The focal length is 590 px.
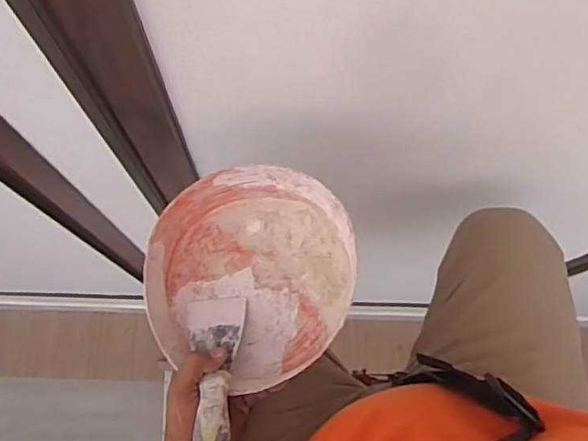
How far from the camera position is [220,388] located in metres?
0.524

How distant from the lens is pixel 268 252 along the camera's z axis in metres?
0.614

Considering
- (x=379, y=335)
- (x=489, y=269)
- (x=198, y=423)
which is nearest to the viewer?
(x=198, y=423)

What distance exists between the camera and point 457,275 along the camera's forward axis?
0.751 metres

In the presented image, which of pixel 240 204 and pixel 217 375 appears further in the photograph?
pixel 240 204

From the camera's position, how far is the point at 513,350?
0.636 meters

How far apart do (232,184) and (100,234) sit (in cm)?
64.5

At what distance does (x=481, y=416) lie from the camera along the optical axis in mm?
417

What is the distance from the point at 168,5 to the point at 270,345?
32.5 cm

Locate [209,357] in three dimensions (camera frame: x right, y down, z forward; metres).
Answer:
(-0.078, 0.127, 0.537)

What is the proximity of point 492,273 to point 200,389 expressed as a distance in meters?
0.377

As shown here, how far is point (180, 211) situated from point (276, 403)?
220 mm

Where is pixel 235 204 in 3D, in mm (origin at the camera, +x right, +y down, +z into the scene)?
(-62, -16, 624)

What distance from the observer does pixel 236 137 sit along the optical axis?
0.729 meters

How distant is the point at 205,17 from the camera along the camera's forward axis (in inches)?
19.61

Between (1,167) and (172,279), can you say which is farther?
(1,167)

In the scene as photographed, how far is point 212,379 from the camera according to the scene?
52.9 cm

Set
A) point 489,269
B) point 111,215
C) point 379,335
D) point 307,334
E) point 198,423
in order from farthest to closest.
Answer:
point 111,215, point 379,335, point 489,269, point 307,334, point 198,423

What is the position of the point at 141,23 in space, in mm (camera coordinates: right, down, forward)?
(-126, -162, 494)

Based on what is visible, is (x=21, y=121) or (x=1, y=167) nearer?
(x=21, y=121)

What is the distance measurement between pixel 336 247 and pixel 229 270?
114 mm

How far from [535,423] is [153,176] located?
632 millimetres

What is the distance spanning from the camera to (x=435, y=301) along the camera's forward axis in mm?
750
